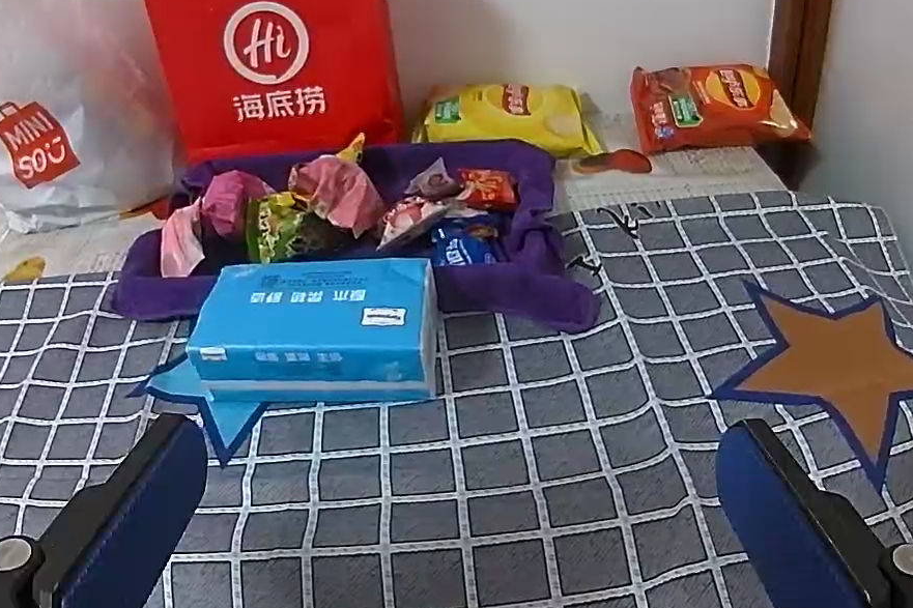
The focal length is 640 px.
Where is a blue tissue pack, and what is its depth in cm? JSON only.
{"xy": [348, 330], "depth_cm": 37.5}
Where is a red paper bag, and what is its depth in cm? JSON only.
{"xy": [268, 7], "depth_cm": 53.7}
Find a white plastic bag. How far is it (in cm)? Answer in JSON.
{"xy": [55, 110], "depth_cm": 52.6}
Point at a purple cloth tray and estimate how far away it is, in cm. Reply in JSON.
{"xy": [533, 288], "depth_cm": 43.9}
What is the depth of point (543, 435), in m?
0.37
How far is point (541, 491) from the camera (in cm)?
33.4
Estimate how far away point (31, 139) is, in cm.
54.6
